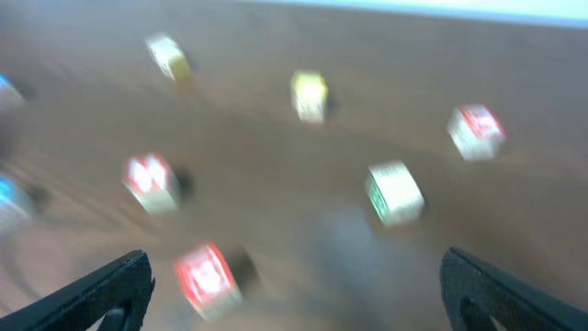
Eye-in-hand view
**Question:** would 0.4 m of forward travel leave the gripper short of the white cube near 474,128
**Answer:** No.

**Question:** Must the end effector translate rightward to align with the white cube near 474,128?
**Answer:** Yes.

